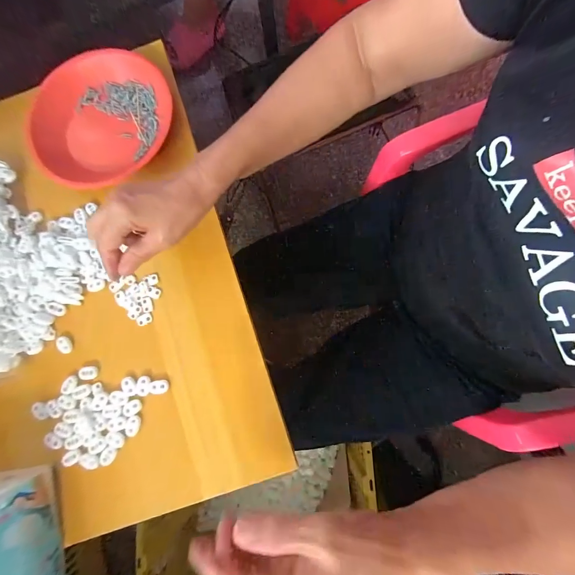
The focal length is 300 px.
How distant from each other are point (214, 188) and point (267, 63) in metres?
0.516

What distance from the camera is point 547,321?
8.49 inches

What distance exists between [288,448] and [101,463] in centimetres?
21.1

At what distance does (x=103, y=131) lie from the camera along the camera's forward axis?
1.343 feet

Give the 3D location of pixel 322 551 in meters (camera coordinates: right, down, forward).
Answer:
(0.024, 0.181, 0.205)

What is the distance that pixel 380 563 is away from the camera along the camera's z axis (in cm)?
20.5

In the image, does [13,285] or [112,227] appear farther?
[13,285]

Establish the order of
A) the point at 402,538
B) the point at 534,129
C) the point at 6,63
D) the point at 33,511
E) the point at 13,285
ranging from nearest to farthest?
1. the point at 534,129
2. the point at 402,538
3. the point at 33,511
4. the point at 13,285
5. the point at 6,63

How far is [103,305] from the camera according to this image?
373mm

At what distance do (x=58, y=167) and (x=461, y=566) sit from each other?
0.585 meters

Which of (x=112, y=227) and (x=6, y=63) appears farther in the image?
(x=6, y=63)

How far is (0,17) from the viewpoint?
48.7 centimetres

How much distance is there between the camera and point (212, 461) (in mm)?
325

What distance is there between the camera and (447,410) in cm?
43.3

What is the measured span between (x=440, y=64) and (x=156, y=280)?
1.221 feet

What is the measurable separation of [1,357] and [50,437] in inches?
4.37

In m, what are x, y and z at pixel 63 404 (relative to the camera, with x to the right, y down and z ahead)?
(-0.265, 0.138, 0.353)

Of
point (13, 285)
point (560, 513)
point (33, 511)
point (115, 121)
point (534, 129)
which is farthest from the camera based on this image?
point (115, 121)

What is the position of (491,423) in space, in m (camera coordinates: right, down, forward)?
(0.272, 0.182, 0.399)

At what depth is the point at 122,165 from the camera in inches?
15.73

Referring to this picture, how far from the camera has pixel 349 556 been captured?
0.202 meters

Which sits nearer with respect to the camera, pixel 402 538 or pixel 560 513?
pixel 402 538

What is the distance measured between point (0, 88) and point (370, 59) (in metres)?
0.708
